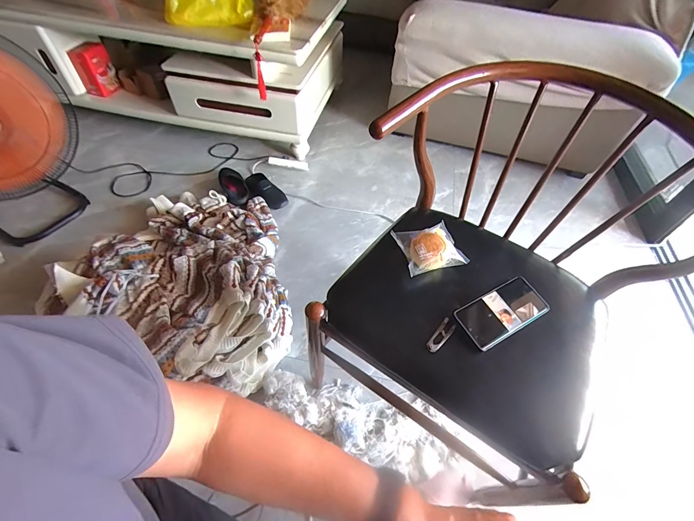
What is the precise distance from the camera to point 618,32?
3.408 feet

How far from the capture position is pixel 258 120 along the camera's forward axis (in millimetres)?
1294

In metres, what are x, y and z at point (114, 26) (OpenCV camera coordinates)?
(-0.711, -0.716, 1.027)

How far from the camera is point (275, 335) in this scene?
0.879m

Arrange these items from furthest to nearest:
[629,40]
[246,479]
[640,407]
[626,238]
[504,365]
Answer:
1. [626,238]
2. [629,40]
3. [640,407]
4. [504,365]
5. [246,479]

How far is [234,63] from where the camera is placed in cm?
111.3

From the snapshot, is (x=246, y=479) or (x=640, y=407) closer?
(x=246, y=479)

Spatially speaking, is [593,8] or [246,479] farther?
[593,8]

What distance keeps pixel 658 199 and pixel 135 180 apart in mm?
1897

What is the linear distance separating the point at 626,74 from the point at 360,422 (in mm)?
1328

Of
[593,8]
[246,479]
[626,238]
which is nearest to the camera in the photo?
[246,479]

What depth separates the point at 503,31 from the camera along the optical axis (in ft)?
3.759

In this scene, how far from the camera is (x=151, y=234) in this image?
1.066m

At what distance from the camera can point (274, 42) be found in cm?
115.7

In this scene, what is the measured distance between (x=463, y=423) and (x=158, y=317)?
0.706 metres

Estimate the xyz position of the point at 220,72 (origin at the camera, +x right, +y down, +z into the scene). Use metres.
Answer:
(-0.422, -0.627, 1.119)

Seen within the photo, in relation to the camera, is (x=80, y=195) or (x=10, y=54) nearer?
(x=10, y=54)

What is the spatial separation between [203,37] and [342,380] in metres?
1.076

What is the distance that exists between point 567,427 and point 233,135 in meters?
1.371

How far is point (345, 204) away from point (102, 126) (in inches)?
38.61

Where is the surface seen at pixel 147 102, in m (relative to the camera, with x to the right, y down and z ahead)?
(-0.727, -0.577, 1.224)

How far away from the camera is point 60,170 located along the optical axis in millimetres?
1132

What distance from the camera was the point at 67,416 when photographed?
18.7 cm
